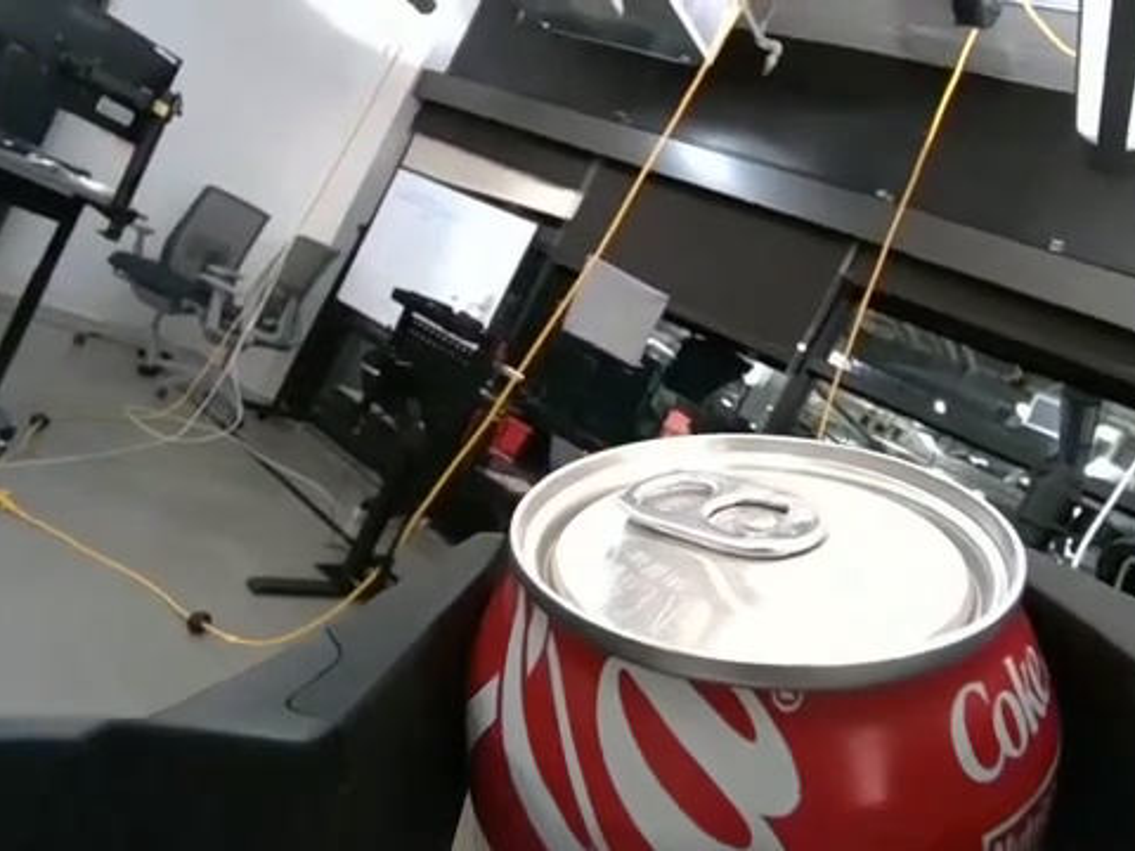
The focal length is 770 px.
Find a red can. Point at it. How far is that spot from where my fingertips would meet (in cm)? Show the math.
Where the fingertips would meet: pixel (718, 566), depth ≈ 11.0 cm
Red can: pixel (760, 639), depth ≈ 7.0 cm
Ahead = object depth − fingertip depth = 7.0 − 11.0 = -4.0 cm
Right of the fingertips ≈ 0.0 cm
Down from the fingertips ≈ 0.0 cm
Total distance = √(ahead² + right² + down²) = √((-4.0)² + 0.0² + 0.0²) = 4.0 cm
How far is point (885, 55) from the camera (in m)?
3.76
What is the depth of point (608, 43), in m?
4.37
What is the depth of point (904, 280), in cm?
354.2
